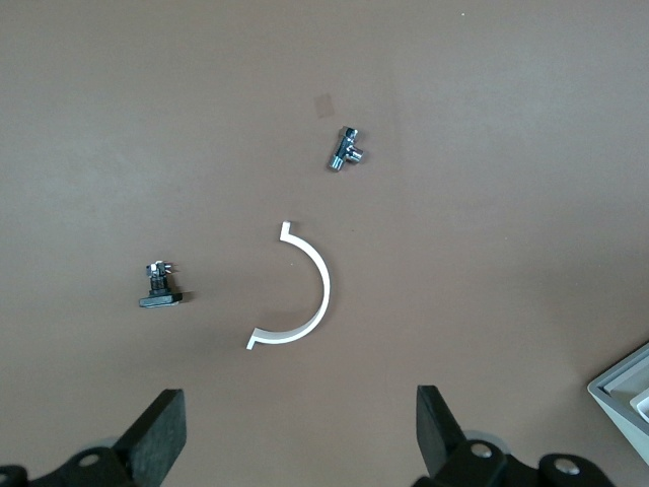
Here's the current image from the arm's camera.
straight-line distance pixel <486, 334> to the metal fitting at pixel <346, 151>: 336 millimetres.
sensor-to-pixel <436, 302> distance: 574 millimetres.
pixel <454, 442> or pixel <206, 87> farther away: Pixel <206, 87>.
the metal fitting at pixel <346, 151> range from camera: 529 millimetres.
